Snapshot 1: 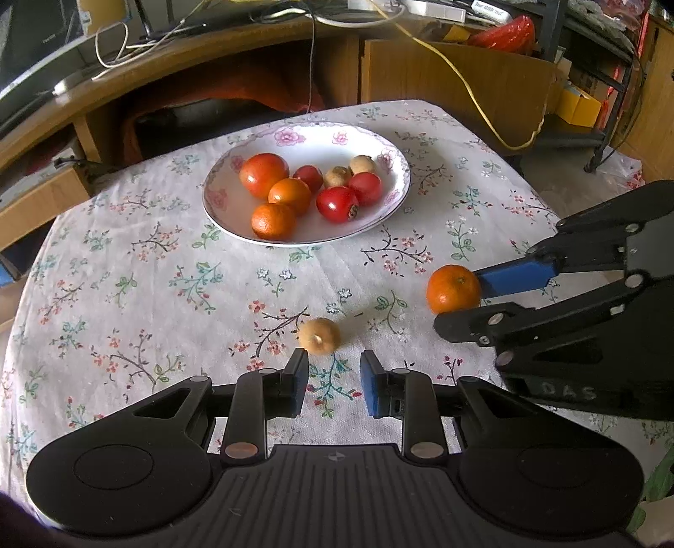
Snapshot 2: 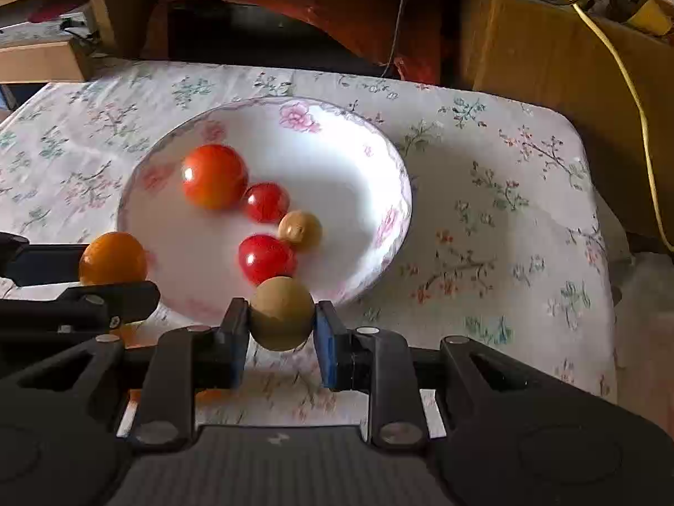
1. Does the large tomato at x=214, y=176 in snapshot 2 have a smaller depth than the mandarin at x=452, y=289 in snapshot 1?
No.
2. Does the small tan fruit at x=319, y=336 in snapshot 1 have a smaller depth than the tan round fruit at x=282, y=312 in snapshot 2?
No.
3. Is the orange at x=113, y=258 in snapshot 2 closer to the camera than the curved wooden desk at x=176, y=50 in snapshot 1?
Yes.
